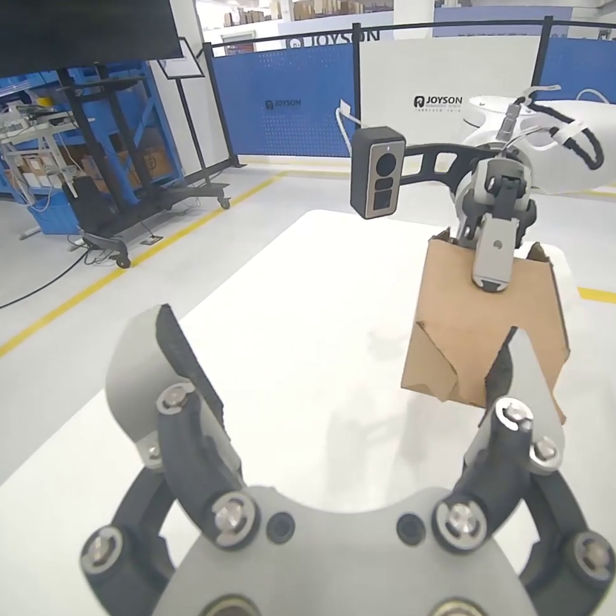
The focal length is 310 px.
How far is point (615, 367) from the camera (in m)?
1.126
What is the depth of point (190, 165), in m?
2.830
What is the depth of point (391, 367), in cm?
39.8
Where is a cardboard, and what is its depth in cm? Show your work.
Location: (461, 325)
Edges: (416, 309), (566, 335)
Apparent size = √((566 − 416)² + (335 − 309)²) = 152 px
Physical size ≈ 8.2 cm
Distance from the camera = focal length × physical size / apparent size = 310 × 8.2 / 152 = 16.7 cm
